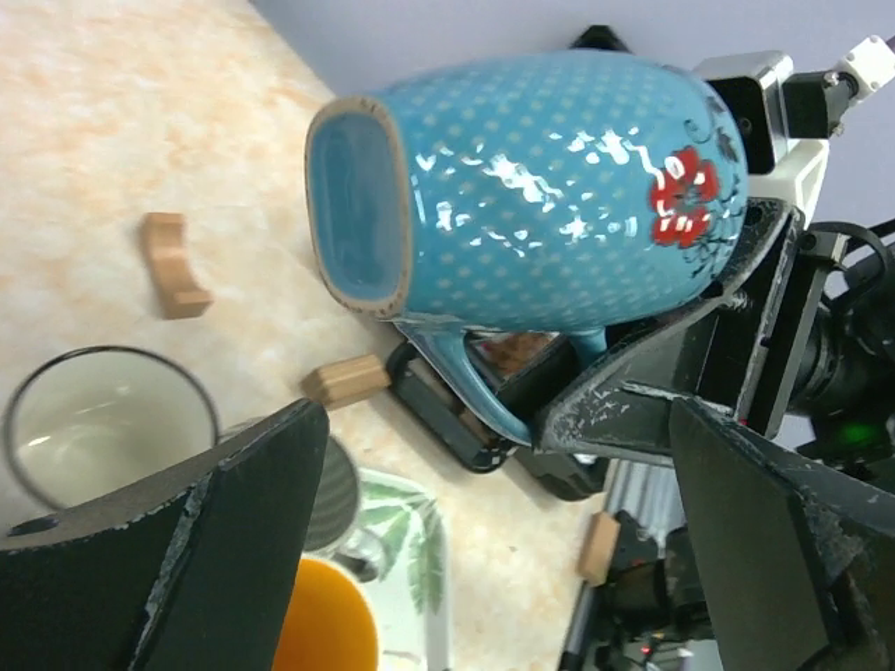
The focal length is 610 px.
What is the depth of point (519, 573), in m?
0.537
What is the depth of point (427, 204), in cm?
12.5
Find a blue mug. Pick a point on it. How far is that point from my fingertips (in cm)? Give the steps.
Where the fingertips would meet: at (496, 414), depth: about 14.9 cm
Blue mug: at (525, 182), depth: about 13.0 cm
Forward = object depth - fingertip depth = 13.0 - 14.9 = -1.9 cm
Right of the fingertips: about 0.6 cm
Down from the fingertips: about -5.2 cm
Distance = sqrt(forward^2 + right^2 + down^2) = sqrt((-1.9)^2 + 0.6^2 + (-5.2)^2) = 5.6 cm
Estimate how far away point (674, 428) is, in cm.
14.5
